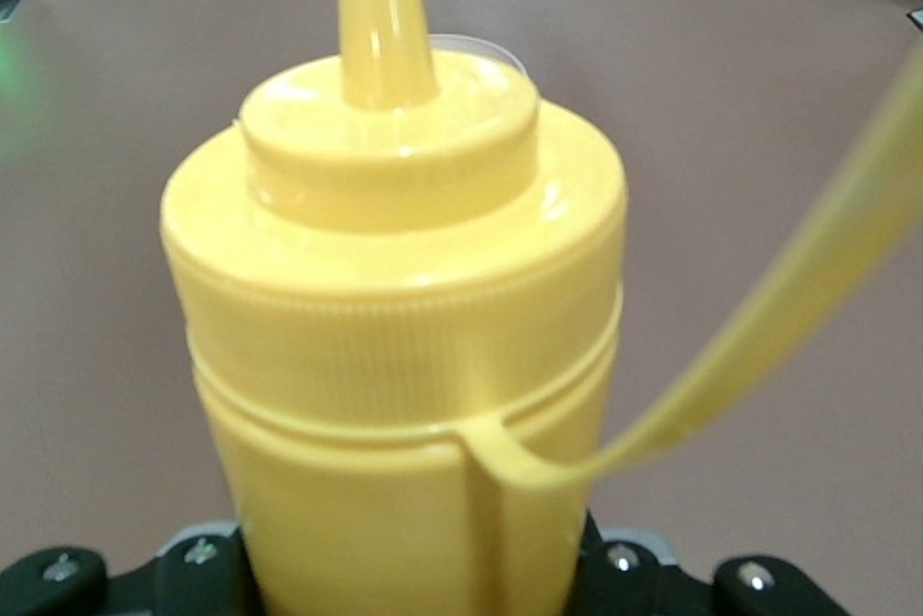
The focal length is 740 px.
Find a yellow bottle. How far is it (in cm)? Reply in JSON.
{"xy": [394, 246], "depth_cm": 7.6}
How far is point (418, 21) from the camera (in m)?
0.09
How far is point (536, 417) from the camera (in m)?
0.09
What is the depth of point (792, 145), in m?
0.52
